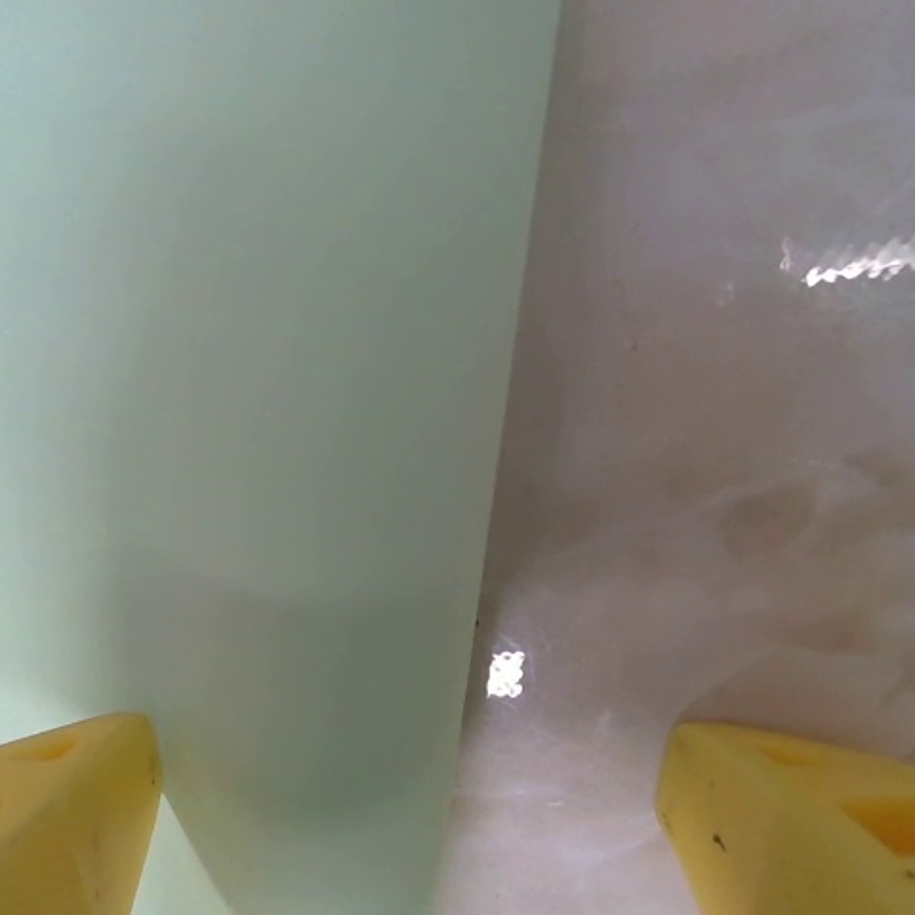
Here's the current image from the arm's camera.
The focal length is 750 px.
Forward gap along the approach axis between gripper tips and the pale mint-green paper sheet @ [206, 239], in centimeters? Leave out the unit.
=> 1.7
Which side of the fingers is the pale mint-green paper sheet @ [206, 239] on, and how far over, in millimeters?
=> left 24
